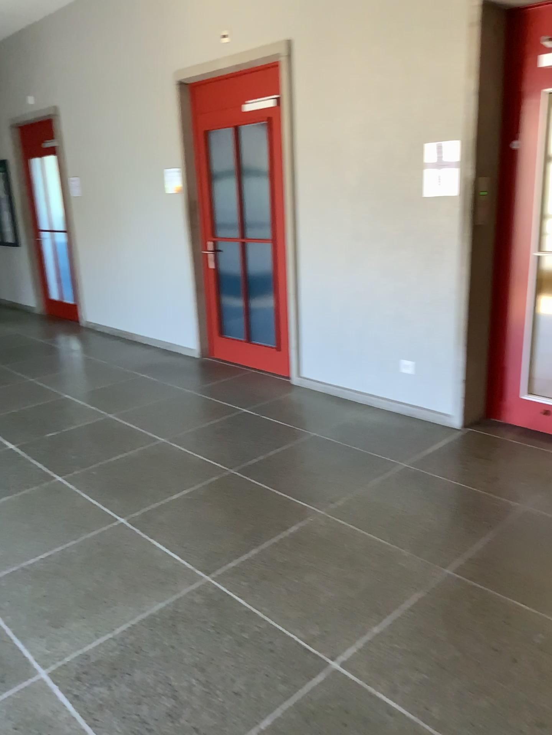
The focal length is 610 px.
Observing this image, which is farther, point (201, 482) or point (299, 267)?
point (299, 267)

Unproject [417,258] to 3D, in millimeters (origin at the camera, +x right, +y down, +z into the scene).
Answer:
(890, -633, 3832)

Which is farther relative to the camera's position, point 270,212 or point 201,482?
point 270,212

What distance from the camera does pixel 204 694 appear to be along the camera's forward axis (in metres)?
1.89

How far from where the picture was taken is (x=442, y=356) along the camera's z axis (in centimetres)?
383

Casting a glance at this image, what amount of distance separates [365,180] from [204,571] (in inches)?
105

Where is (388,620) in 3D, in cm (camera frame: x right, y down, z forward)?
(40, 93, 218)

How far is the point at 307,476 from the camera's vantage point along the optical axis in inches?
130

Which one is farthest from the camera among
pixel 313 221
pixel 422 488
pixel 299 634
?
pixel 313 221

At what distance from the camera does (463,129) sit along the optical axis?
3.41m

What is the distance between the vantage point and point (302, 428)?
3.97m

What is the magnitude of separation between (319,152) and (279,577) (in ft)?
9.57

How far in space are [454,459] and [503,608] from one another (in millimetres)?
1282

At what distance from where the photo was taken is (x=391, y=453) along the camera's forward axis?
3.53m

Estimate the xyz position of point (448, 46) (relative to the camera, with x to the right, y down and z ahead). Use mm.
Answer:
(959, -1733, 3379)

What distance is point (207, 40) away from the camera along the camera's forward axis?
4.77 metres

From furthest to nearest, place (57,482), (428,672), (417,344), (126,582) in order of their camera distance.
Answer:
1. (417,344)
2. (57,482)
3. (126,582)
4. (428,672)

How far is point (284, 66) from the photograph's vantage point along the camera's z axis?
4266 millimetres

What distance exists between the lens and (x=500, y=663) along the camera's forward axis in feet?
6.44

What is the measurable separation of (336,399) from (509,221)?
1.67m

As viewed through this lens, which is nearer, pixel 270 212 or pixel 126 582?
pixel 126 582

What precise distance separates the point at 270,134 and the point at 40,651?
3.74 m

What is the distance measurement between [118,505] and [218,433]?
100 cm
